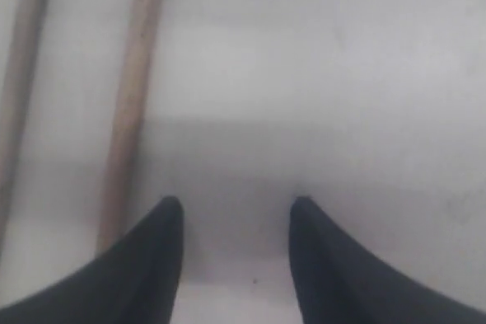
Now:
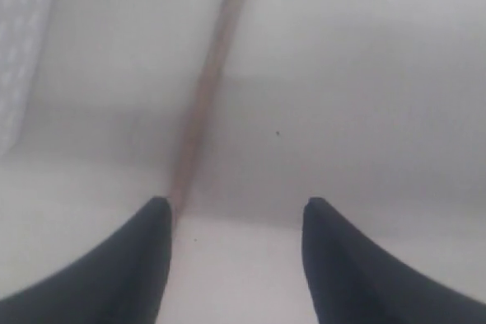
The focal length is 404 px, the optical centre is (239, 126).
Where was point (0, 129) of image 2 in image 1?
out of view
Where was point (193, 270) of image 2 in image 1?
out of view
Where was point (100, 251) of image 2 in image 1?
on the gripper
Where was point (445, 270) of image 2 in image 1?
out of view
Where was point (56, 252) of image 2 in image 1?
out of view
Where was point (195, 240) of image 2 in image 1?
out of view
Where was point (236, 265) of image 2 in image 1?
out of view
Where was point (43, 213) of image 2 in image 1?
out of view
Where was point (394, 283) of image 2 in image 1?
on the gripper
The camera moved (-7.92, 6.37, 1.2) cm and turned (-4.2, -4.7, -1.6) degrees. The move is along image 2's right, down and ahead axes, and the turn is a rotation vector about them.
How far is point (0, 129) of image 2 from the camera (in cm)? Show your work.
In image 1: out of view, so can't triangulate
Depth ~ 17.7 cm
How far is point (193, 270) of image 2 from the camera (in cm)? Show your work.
In image 1: out of view, so can't triangulate
Depth ~ 18.7 cm
